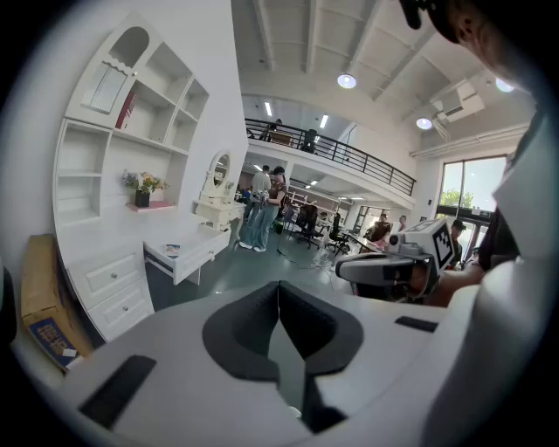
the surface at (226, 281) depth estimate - 145.9 centimeters
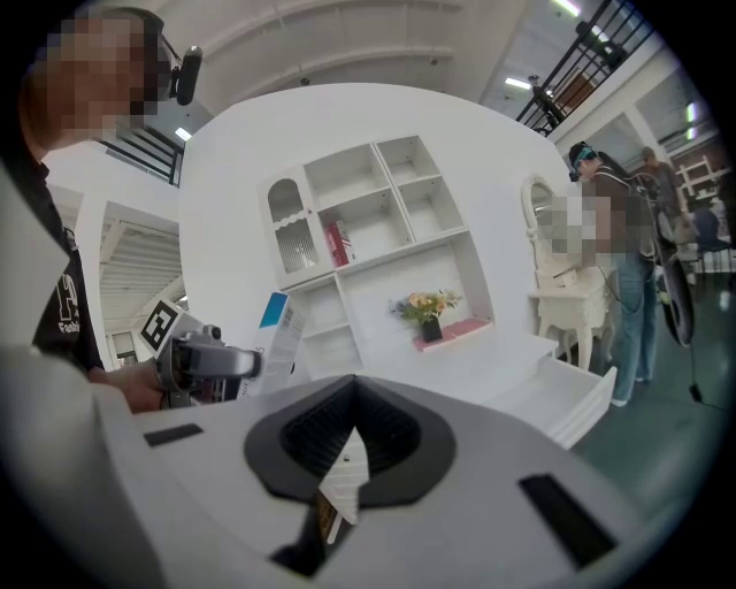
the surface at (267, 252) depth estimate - 109.2 centimeters
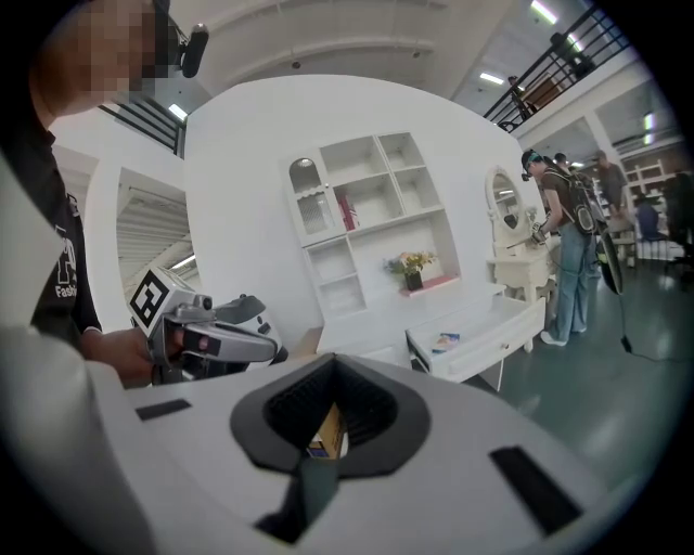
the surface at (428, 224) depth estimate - 121.8 centimeters
